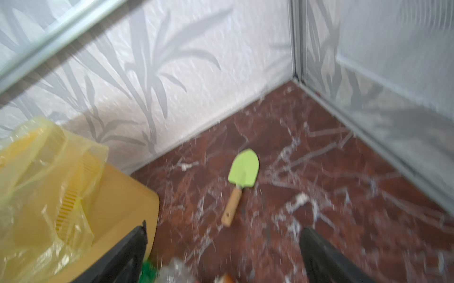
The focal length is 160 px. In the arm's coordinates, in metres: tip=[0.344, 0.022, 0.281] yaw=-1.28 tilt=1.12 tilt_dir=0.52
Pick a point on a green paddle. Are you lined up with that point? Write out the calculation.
Green paddle: pixel (243, 168)
Going straight down, the gripper lands at: (283, 251)
Offset right in the image: about -0.064 m
Offset up in the image: about 0.175 m
Image right, in the arm's axes = (cos(yaw), sin(yaw)) = (cos(-1.28), sin(-1.28)) = (0.287, -0.958)
Image up, in the arm's axes = (-sin(yaw), cos(yaw)) = (0.958, 0.287)
Move = offset right * image right + offset up * image up = -0.064 * (0.287, -0.958) + 0.175 * (0.958, 0.287) = (0.149, 0.112) m
Target = tip + move = (0.344, 0.022) + (0.149, 0.112) = (0.493, 0.134) m
Length of the move = sqrt(0.149^2 + 0.112^2) = 0.186 m
Lined up (within 0.02 m)? 0.186 >= 0.02, so no
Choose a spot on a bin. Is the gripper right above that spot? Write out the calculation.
Bin: pixel (110, 196)
Going straight down, the gripper lands at: (283, 251)
Offset right in the image: about -0.310 m
Offset up in the image: about 0.096 m
Image right, in the arm's axes = (cos(yaw), sin(yaw)) = (cos(-1.28), sin(-1.28)) = (0.287, -0.958)
Image up, in the arm's axes = (-sin(yaw), cos(yaw)) = (0.958, 0.287)
Move = offset right * image right + offset up * image up = -0.310 * (0.287, -0.958) + 0.096 * (0.958, 0.287) = (0.003, 0.325) m
Target = tip + move = (0.344, 0.022) + (0.003, 0.325) = (0.347, 0.347) m
Length of the move = sqrt(0.003^2 + 0.325^2) = 0.325 m
Lined up (within 0.02 m)? 0.325 >= 0.02, so no
